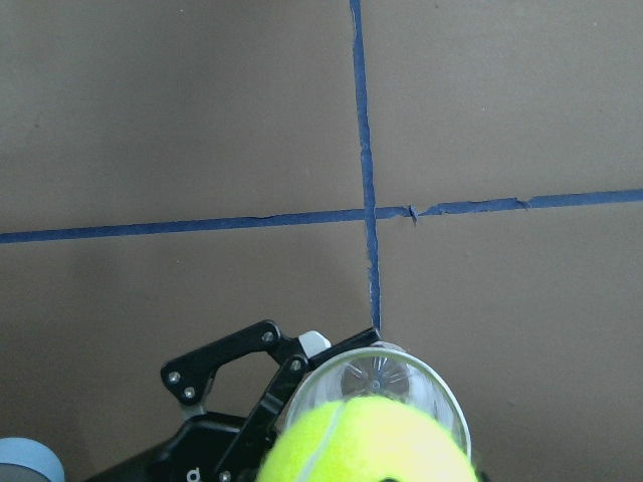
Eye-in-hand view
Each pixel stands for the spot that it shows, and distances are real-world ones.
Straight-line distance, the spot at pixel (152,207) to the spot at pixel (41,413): 21.6 cm.
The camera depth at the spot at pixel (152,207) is 43.7 cm.
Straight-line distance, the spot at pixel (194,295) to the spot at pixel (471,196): 26.3 cm.
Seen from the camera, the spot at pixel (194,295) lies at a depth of 42.3 cm.
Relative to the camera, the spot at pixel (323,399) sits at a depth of 20.4 cm.
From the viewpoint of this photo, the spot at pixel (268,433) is 21.5 cm away.
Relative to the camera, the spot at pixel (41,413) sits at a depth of 42.9 cm.
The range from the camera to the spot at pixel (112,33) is 45.9 cm.
